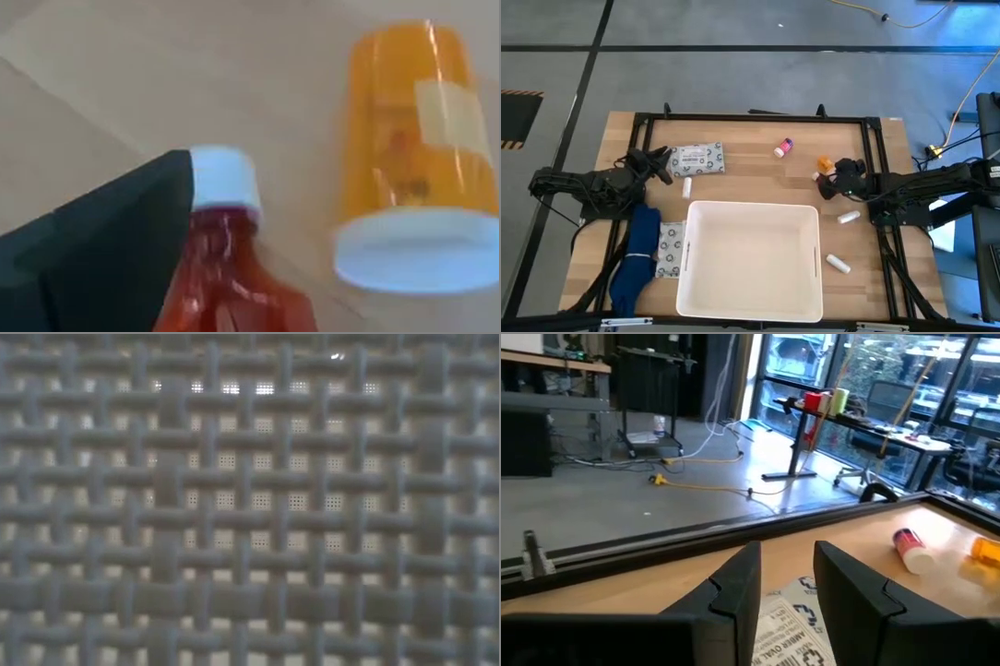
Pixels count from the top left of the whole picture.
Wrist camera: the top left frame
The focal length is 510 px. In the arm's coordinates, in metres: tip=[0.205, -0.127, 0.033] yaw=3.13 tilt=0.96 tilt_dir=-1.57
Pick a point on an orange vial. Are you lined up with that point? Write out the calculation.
Orange vial: pixel (420, 170)
Where the gripper would land, going straight down: (356, 212)
Error right in the picture ≈ 0.015 m
Error up in the picture ≈ 0.008 m
Picture right, in the arm's axes = (cos(yaw), sin(yaw)) = (cos(3.13), sin(3.13)) = (-1.000, 0.012)
Picture up, in the arm's axes = (-sin(yaw), cos(yaw)) = (-0.012, -1.000)
Move = error right · picture right + error up · picture up = 0.015 · (-1.000, 0.012) + 0.008 · (-0.012, -1.000) = (-0.015, -0.008) m
New position = tip + move = (0.205, -0.127) + (-0.015, -0.008) = (0.190, -0.135) m
Distance to move = √((-0.015)² + (-0.008)²) = 0.017 m
Lined up (within 0.02 m)? 0.017 < 0.02, so yes
